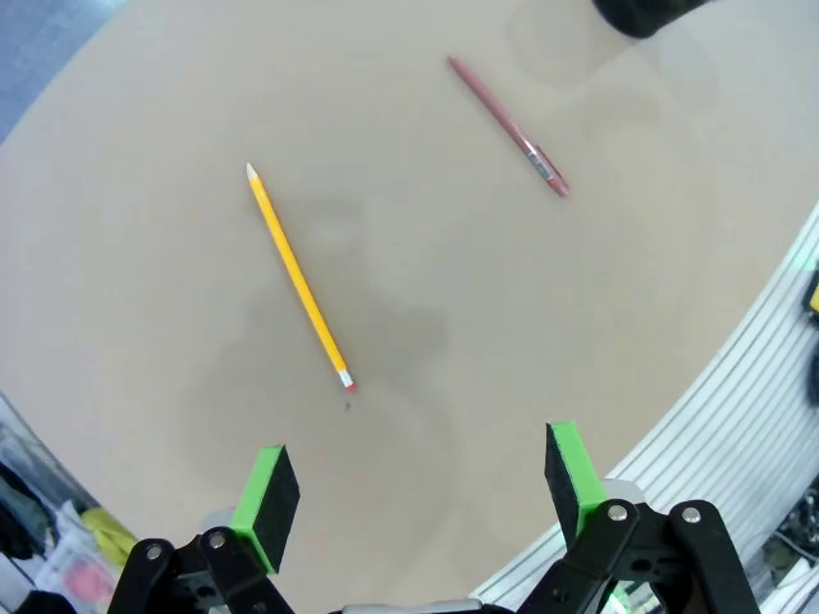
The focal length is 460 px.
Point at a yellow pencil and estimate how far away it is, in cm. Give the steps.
Location: (262, 198)
Edges: (247, 166), (350, 392)
Size in pixels = sqrt((350 - 247)**2 + (392 - 166)**2) = 248 px
Physical size ~ 18.4 cm
Depth = focal length * physical size / size in pixels = 460 * 18.4 / 248 = 34.1 cm
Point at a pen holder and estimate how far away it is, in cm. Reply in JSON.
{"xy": [635, 18], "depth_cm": 30.9}
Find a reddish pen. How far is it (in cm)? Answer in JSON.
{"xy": [530, 147], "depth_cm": 33.8}
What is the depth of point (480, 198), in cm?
34.2
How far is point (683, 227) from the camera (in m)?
0.372
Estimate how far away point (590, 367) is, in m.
0.378
